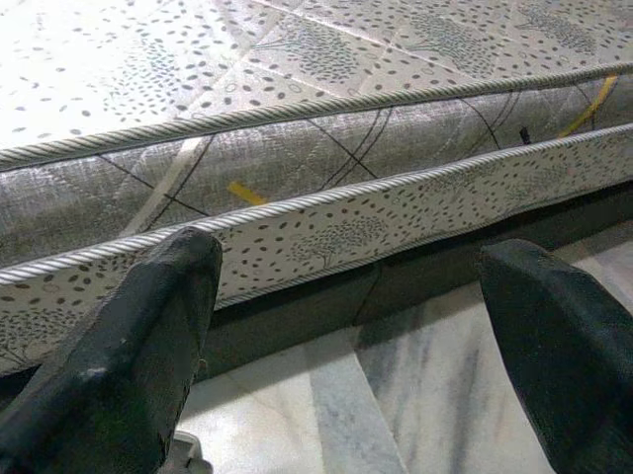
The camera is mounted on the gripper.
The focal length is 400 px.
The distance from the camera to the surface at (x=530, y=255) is 3.3 inches.
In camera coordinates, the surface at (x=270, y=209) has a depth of 12.4 inches.
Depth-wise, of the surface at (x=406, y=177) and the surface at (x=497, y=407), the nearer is the surface at (x=406, y=177).
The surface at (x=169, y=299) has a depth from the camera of 2.7 inches.
